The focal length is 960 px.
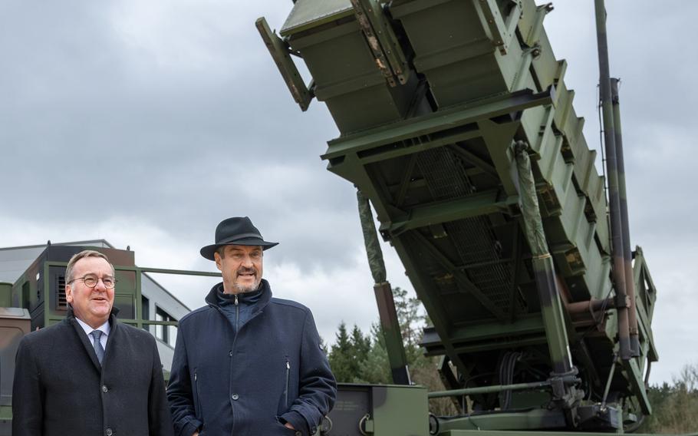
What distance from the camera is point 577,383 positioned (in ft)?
24.1

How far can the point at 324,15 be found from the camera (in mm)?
6332

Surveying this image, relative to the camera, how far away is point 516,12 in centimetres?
687

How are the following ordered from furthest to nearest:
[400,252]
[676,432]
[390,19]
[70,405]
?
1. [676,432]
2. [400,252]
3. [390,19]
4. [70,405]

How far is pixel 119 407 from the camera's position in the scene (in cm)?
304

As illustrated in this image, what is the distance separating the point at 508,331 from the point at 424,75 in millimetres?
2382

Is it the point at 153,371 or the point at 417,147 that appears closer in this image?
the point at 153,371

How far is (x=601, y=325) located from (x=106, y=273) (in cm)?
551

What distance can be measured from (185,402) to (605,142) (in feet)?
19.6

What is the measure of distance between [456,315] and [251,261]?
205 inches

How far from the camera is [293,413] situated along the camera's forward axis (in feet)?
10.4

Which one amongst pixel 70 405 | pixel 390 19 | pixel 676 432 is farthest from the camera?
pixel 676 432

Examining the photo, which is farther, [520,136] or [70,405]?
[520,136]

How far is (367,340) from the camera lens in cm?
2409

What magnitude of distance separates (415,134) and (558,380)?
208 cm

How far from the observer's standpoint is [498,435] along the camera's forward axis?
645cm

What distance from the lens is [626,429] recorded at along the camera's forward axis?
28.3 feet

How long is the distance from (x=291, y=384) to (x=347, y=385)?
8.73 ft

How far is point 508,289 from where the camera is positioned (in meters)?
7.87

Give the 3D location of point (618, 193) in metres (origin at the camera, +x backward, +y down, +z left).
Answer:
(-8.35, -0.21, -2.34)

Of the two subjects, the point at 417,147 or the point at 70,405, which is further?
the point at 417,147

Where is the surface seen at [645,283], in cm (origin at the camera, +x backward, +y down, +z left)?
(-954, 65, -294)

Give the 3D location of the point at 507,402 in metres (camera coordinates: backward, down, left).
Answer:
(-7.71, 1.48, -1.27)
